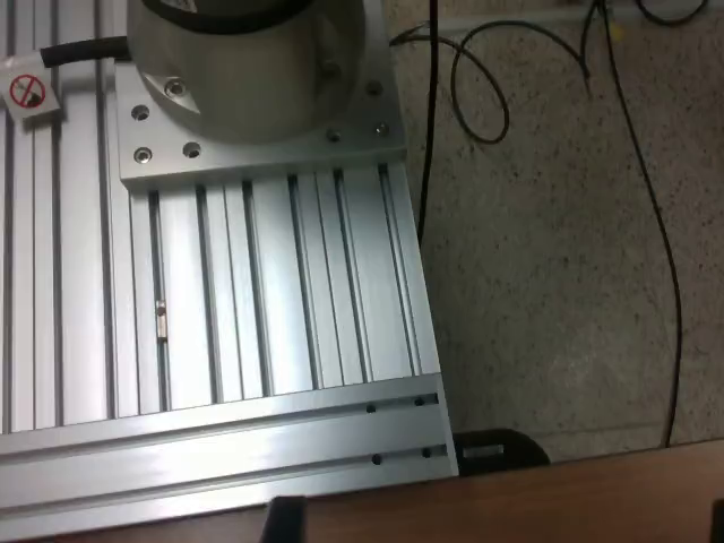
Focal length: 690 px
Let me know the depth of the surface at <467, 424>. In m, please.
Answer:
About 1.169 m
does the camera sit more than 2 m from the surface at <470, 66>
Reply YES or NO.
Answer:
NO
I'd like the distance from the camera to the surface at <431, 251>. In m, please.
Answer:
About 1.255 m
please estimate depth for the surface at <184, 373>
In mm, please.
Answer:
About 411 mm
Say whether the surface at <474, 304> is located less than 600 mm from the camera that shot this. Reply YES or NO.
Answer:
NO
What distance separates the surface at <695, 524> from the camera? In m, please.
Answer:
About 0.454 m
